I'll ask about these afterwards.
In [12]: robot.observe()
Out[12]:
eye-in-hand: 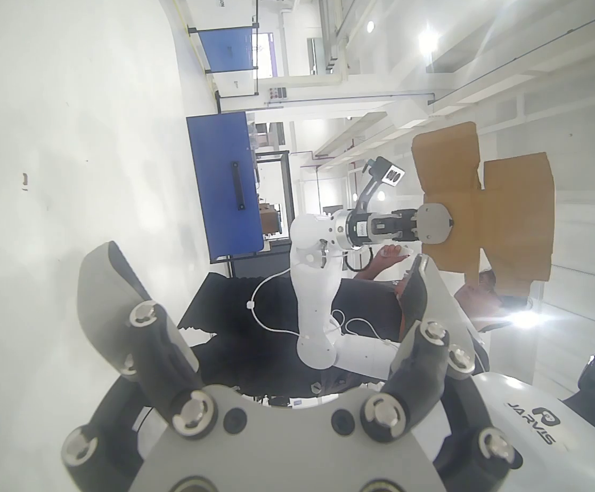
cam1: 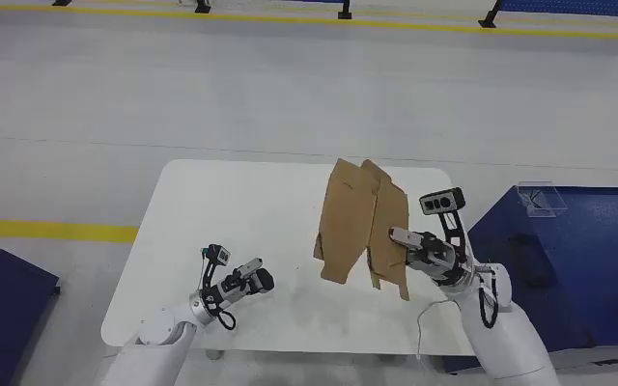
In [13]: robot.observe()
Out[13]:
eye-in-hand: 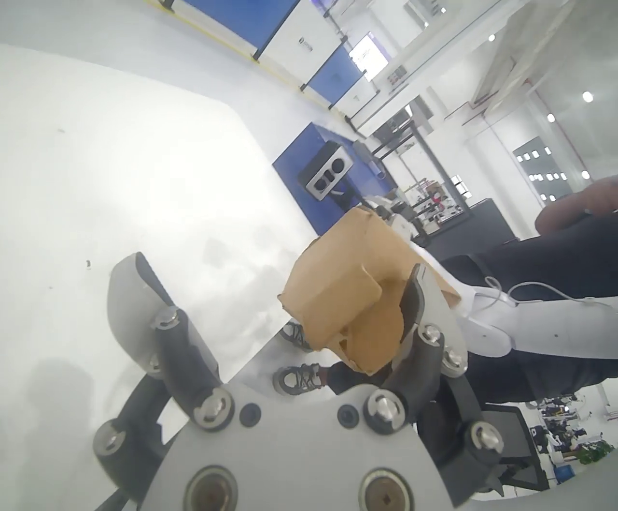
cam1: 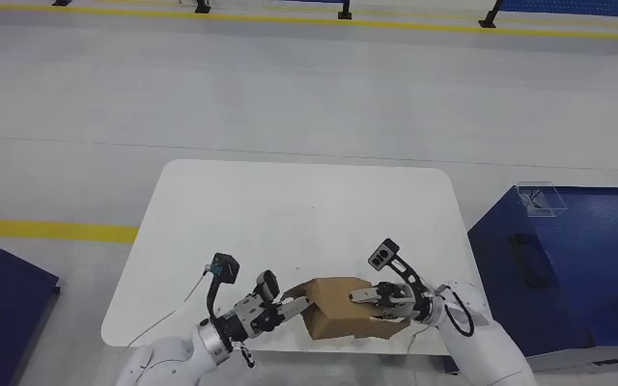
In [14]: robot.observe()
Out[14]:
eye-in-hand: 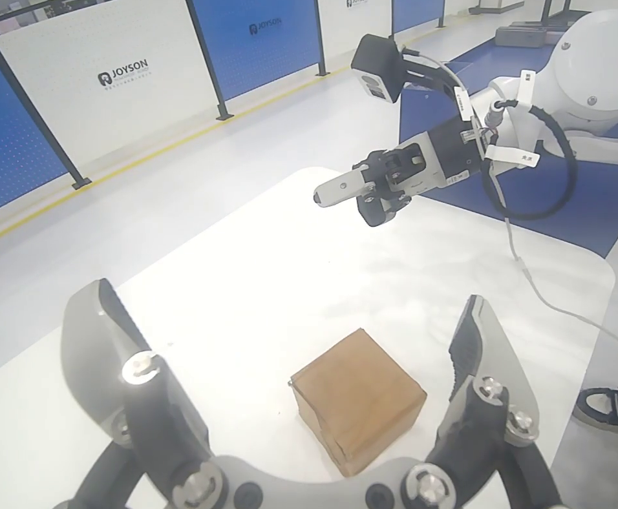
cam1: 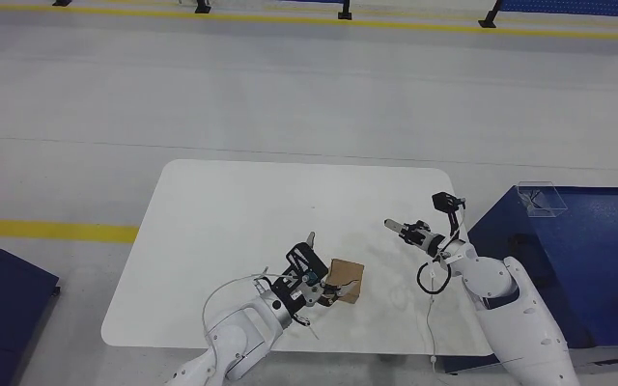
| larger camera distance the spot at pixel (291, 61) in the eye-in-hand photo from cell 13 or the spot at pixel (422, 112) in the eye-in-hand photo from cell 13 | spot at pixel (422, 112) in the eye-in-hand photo from cell 13 |
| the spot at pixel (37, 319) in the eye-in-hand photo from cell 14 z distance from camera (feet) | 5.1 |
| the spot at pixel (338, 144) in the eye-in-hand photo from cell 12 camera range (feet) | 24.5 |
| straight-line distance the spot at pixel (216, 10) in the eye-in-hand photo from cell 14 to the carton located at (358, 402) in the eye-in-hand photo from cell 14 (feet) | 11.6 |
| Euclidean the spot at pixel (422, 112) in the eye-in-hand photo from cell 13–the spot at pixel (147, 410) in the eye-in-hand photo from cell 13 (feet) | 24.7 |
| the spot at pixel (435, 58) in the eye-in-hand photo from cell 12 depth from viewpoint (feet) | 15.7 |
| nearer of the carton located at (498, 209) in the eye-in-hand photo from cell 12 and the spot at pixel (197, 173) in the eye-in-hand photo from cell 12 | carton located at (498, 209) in the eye-in-hand photo from cell 12 |
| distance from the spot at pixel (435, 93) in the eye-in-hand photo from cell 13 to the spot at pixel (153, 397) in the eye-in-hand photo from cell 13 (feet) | 25.2 |
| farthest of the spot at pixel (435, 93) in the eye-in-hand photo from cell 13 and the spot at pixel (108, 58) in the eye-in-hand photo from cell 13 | spot at pixel (435, 93) in the eye-in-hand photo from cell 13 |
